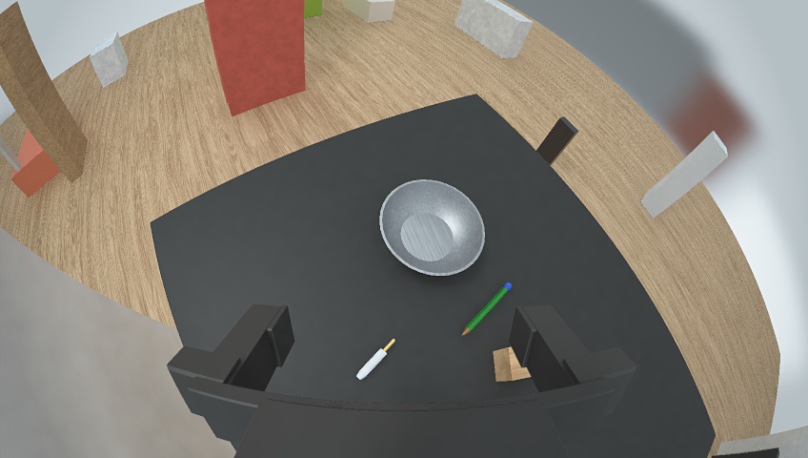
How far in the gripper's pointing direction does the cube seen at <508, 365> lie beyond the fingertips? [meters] The cube seen at <508, 365>: 0.135 meters.
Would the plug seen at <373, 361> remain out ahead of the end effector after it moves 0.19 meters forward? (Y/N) N
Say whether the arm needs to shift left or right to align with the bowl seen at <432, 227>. The bowl seen at <432, 227>? right.
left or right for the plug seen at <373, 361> Looks like left.
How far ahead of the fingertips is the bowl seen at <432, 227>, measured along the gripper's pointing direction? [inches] The bowl seen at <432, 227>: 10.7 inches.
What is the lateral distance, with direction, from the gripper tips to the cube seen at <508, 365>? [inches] Something like 4.5 inches right.
